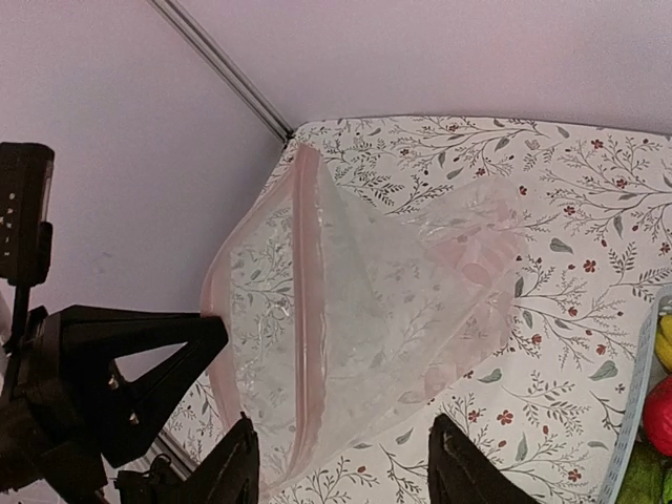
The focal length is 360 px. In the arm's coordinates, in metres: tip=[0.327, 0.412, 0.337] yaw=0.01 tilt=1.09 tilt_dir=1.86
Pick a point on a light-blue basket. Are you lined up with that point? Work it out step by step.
Light-blue basket: pixel (612, 475)
Spot straight below the gripper: (485, 438)
Offset right in the picture ≈ 0.133 m
Offset up in the picture ≈ -0.073 m
Picture right, in the arm's axes = (cos(yaw), sin(yaw)) = (cos(0.01), sin(0.01)) = (1.000, 0.010)
Picture up, in the arm's axes = (-sin(yaw), cos(yaw)) = (-0.010, 1.000)
Move = offset right × picture right + offset up × picture up = 0.133 × (1.000, 0.010) + (-0.073) × (-0.010, 1.000) = (0.134, -0.072) m
New position = tip + move = (0.327, 0.412) + (0.134, -0.072) = (0.461, 0.340) m
Length of the move = √(0.134² + (-0.072)²) = 0.152 m
Lined up (within 0.02 m)? 0.152 ≥ 0.02, so no
